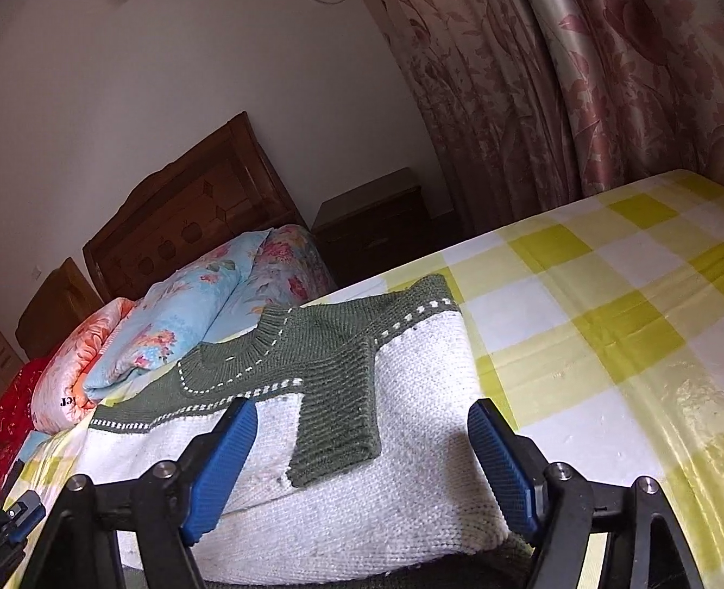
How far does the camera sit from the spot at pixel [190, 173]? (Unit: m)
about 1.45 metres
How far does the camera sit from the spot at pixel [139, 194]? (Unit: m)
about 1.51 metres
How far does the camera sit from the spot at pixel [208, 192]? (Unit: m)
about 1.49 metres
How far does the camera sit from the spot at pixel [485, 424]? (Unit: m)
about 0.10 metres
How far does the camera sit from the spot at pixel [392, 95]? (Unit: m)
about 1.33 metres
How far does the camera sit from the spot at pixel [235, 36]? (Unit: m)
about 1.17 metres
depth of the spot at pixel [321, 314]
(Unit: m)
about 0.27 metres
